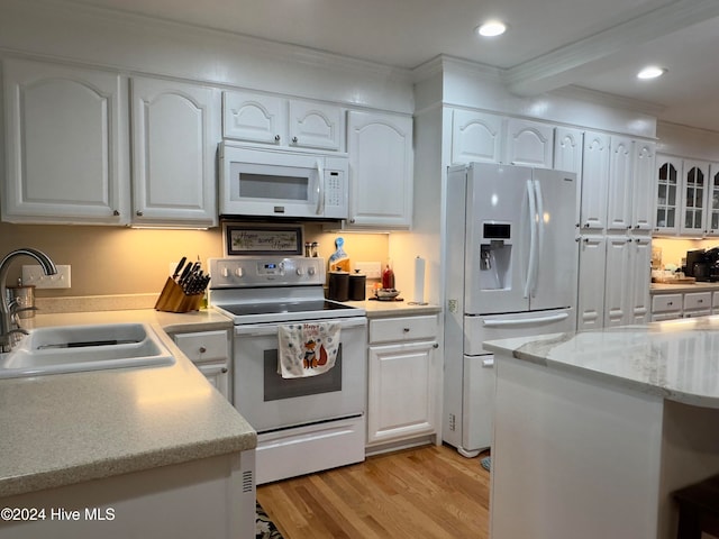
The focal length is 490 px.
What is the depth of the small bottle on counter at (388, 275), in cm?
336.9
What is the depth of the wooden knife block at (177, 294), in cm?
260.5
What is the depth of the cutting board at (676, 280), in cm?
444.5
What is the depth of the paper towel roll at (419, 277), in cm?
306.2
